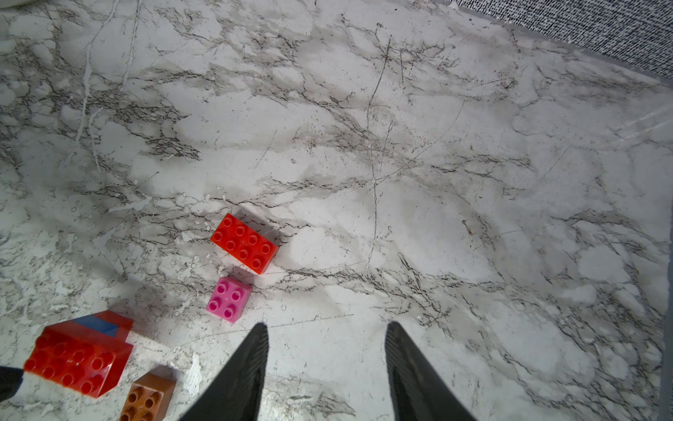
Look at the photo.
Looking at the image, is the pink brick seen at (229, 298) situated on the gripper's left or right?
To grasp the pink brick seen at (229, 298), the jaws have to slide left.
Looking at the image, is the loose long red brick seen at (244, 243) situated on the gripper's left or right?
To grasp the loose long red brick seen at (244, 243), the jaws have to slide left.
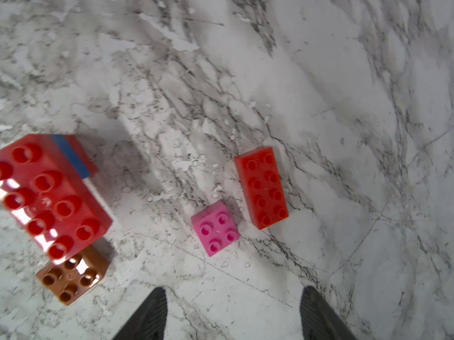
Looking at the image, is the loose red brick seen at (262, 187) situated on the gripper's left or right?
To grasp the loose red brick seen at (262, 187), the jaws have to slide right.
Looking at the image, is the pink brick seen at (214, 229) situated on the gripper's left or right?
To grasp the pink brick seen at (214, 229), the jaws have to slide left.
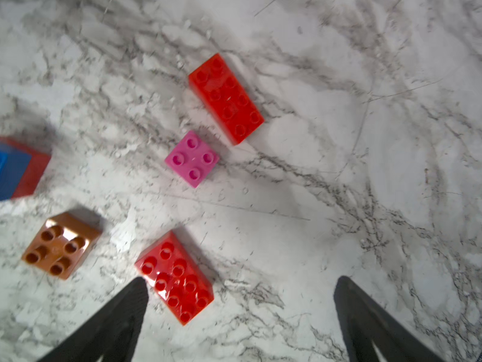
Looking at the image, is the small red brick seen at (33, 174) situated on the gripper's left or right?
To grasp the small red brick seen at (33, 174), the jaws have to slide left.
